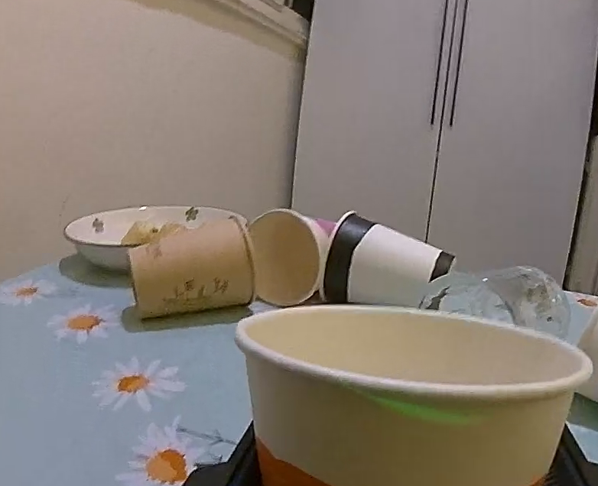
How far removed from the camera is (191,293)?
32.6 cm

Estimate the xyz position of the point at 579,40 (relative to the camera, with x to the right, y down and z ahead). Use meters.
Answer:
(0.885, -0.725, 1.273)

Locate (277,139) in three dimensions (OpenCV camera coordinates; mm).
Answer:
(-82, -360, 1615)

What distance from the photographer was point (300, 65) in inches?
65.82

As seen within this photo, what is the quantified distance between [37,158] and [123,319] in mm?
535

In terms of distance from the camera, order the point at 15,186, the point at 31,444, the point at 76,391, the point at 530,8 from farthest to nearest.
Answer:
the point at 530,8
the point at 15,186
the point at 76,391
the point at 31,444

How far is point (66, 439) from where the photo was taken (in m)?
0.191

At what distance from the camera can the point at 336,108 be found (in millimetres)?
1618

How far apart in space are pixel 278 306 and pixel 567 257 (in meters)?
1.396

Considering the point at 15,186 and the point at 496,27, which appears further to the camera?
the point at 496,27

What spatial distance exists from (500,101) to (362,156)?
509 millimetres

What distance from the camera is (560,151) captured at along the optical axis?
1.368m

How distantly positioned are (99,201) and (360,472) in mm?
916

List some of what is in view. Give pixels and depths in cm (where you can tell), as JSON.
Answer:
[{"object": "clear glass", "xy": [510, 295]}, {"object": "shallow bowl", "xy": [102, 241]}, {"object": "table", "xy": [48, 381], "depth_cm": 24.0}, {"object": "brown paper cup", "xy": [191, 274], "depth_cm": 32.3}, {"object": "black-and-white cup", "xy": [385, 259], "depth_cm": 34.1}]

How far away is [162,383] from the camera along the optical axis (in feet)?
0.815

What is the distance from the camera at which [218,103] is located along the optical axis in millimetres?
1226

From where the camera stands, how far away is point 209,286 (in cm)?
32.9

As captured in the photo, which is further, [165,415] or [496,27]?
[496,27]
